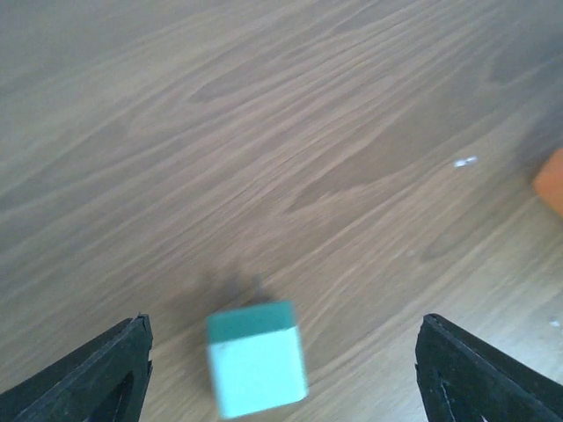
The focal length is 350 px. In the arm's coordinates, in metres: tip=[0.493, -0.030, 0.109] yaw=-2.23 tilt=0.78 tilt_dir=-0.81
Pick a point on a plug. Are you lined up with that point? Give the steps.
Plug: at (256, 359)
Where the gripper would land if it went straight down: (261, 335)
Error right in the picture ≈ -0.001 m
Error up in the picture ≈ -0.010 m
Picture right, in the arm's axes = (cos(yaw), sin(yaw)) = (cos(-2.23), sin(-2.23)) = (-0.612, -0.790)
Picture up, in the arm's axes = (-sin(yaw), cos(yaw)) = (0.790, -0.612)
Move = error right × picture right + error up × picture up = -0.001 × (-0.612, -0.790) + (-0.010) × (0.790, -0.612) = (-0.007, 0.007) m
Target = tip + move = (0.493, -0.030) + (-0.007, 0.007) = (0.486, -0.023) m
Distance to move = √((-0.007)² + 0.007²) = 0.010 m
Lined up (within 0.02 m)? 0.010 < 0.02, so yes
